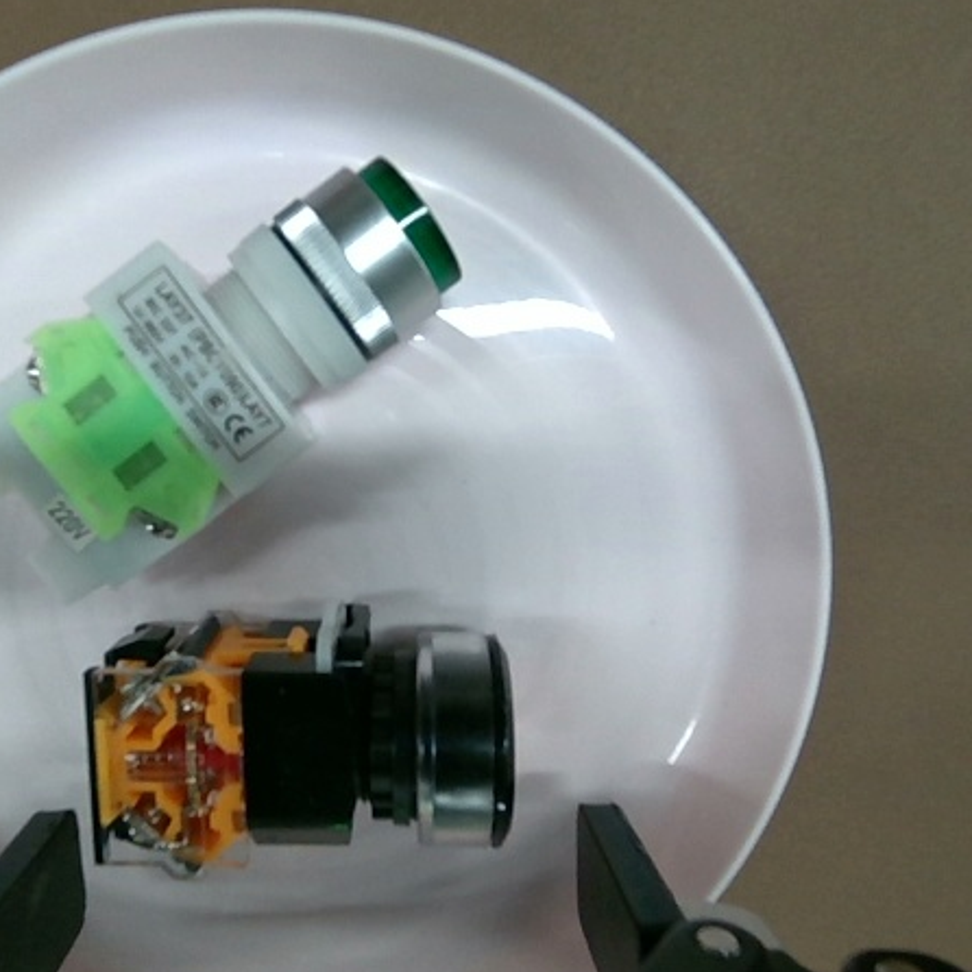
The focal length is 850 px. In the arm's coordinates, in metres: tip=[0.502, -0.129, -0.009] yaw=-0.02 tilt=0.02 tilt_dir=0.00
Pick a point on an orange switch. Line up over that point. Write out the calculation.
Orange switch: at (304, 742)
Going straight down, the gripper lands at: (328, 822)
Error right in the picture ≈ -0.003 m
Error up in the picture ≈ 0.028 m
Picture right, in the arm's axes = (cos(yaw), sin(yaw)) = (cos(-0.02), sin(-0.02)) = (1.000, -0.020)
Picture up, in the arm's axes = (-sin(yaw), cos(yaw)) = (0.020, 1.000)
Move = error right * picture right + error up * picture up = -0.003 * (1.000, -0.020) + 0.028 * (0.020, 1.000) = (-0.002, 0.028) m
Goal = tip + move = (0.502, -0.129) + (-0.002, 0.028) = (0.500, -0.101) m
Distance to move = sqrt((-0.002)^2 + 0.028^2) = 0.028 m
Already lined up (within 0.02 m)? 0.028 >= 0.02, so no
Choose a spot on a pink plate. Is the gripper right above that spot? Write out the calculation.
Pink plate: at (663, 360)
Going straight down, the gripper lands at: (328, 822)
Error right in the picture ≈ 0.060 m
Error up in the picture ≈ 0.087 m
Picture right, in the arm's axes = (cos(yaw), sin(yaw)) = (cos(-0.02), sin(-0.02)) = (1.000, -0.020)
Picture up, in the arm's axes = (-sin(yaw), cos(yaw)) = (0.020, 1.000)
Move = error right * picture right + error up * picture up = 0.060 * (1.000, -0.020) + 0.087 * (0.020, 1.000) = (0.062, 0.086) m
Goal = tip + move = (0.502, -0.129) + (0.062, 0.086) = (0.564, -0.043) m
Distance to move = sqrt(0.062^2 + 0.086^2) = 0.106 m
Lined up (within 0.02 m)? 0.106 >= 0.02, so no
